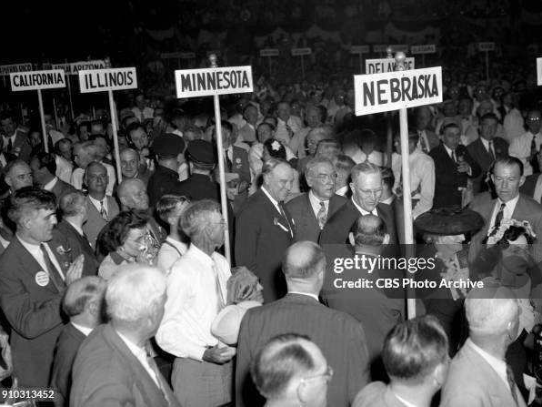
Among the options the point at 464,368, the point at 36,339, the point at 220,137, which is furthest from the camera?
the point at 220,137

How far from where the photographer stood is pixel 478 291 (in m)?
3.15

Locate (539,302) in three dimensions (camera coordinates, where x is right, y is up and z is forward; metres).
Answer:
(1.81, -0.67, 4.61)

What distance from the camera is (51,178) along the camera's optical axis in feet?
24.1

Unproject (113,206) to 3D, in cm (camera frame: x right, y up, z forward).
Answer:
(-155, -3, 674)

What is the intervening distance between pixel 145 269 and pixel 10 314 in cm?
156

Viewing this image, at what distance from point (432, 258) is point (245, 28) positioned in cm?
2197

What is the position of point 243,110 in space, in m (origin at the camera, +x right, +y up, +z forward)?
(-0.56, 1.88, 13.95)

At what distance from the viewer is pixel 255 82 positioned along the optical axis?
2088 cm

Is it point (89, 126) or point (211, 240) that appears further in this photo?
point (89, 126)

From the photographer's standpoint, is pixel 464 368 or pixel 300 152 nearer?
pixel 464 368

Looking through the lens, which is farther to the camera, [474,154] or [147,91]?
[147,91]

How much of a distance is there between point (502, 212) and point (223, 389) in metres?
2.57

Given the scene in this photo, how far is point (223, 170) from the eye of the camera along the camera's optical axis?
554 centimetres

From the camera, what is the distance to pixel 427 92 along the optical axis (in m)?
4.35

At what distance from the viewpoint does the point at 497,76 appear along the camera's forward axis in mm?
19795

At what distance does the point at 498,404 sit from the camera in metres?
2.80

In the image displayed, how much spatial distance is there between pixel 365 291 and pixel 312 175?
6.88 ft

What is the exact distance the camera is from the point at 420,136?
31.0ft

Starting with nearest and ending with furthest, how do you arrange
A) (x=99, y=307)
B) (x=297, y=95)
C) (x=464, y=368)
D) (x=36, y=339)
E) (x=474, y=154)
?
1. (x=464, y=368)
2. (x=99, y=307)
3. (x=36, y=339)
4. (x=474, y=154)
5. (x=297, y=95)

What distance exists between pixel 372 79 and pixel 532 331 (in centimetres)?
189

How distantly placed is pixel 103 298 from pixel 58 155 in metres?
6.28

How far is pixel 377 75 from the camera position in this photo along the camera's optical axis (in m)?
4.08
